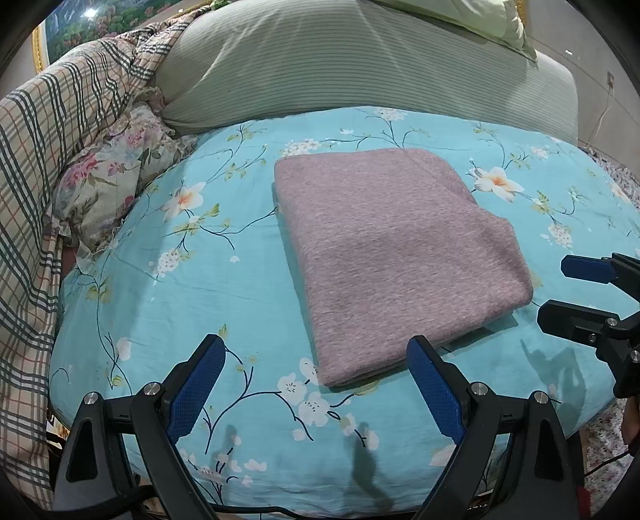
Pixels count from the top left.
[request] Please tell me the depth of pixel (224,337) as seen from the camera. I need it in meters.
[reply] 0.225 m, roughly.
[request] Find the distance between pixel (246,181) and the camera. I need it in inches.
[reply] Somewhere near 15.3 in.
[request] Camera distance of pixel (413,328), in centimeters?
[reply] Maybe 17.0 cm.
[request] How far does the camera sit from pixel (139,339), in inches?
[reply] It's roughly 9.1 in from the lens.
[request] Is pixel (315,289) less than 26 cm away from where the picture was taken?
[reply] Yes.
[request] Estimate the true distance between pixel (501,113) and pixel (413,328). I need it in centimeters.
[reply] Looks like 71.5 cm.
